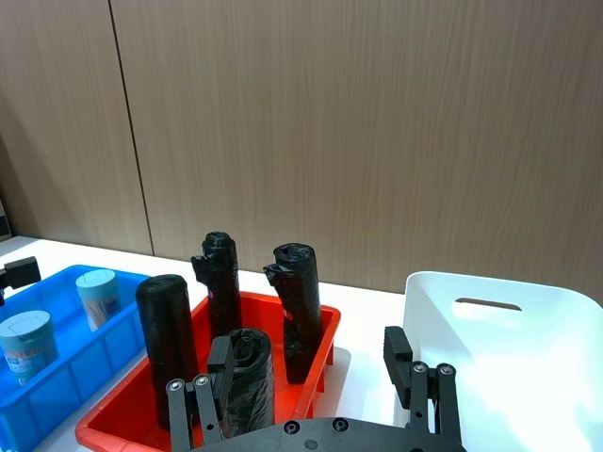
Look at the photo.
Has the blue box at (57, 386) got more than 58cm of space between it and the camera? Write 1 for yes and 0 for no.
0
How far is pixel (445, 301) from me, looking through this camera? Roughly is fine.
Close to 46cm.
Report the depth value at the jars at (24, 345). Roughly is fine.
Close to 40cm.
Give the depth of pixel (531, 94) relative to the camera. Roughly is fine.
48cm.
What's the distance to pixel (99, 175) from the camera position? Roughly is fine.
Looks like 73cm.
